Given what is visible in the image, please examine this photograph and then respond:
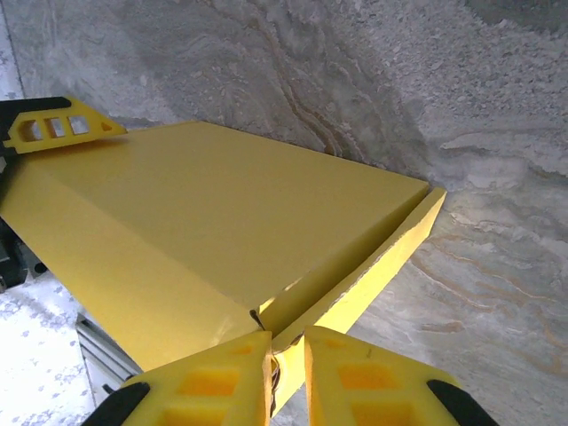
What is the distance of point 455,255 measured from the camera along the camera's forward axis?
0.605 feet

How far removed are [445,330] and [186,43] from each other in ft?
0.918

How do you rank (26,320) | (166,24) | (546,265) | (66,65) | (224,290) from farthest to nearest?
1. (26,320)
2. (66,65)
3. (166,24)
4. (546,265)
5. (224,290)

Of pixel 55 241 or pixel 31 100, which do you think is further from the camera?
pixel 31 100

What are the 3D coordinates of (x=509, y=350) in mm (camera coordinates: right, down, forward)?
(117, 71, 178)

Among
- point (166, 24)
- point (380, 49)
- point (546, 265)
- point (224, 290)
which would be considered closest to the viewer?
point (224, 290)

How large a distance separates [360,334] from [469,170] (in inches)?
5.11

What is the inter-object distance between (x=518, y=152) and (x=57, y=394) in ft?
2.756

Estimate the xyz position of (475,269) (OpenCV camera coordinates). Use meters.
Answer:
(0.099, 0.029, 0.180)

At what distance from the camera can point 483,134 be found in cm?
16.3

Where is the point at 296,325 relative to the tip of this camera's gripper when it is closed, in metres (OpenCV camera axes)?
(0.002, -0.004, 0.004)

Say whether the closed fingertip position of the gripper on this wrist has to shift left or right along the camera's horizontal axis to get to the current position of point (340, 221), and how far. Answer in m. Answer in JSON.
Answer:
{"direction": "right", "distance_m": 0.020}

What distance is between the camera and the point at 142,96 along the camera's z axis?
0.337m

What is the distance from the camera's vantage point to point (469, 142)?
0.550 ft

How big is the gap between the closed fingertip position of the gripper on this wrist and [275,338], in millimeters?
4

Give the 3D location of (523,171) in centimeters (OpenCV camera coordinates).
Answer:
(10.9, -1.9, 15.7)

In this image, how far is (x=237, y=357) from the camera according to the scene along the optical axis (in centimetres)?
7.4

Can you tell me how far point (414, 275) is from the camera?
0.664 ft

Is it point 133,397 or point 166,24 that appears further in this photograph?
point 166,24

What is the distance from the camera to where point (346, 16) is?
19.1 centimetres

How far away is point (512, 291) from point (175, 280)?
0.530ft

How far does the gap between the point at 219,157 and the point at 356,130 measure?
81 millimetres

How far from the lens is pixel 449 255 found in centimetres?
18.7

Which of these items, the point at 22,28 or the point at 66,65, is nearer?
the point at 66,65

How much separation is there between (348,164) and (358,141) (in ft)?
0.059

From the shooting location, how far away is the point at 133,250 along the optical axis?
11.9 centimetres

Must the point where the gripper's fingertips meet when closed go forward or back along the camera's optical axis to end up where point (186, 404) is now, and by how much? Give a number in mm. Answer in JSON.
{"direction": "back", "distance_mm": 35}
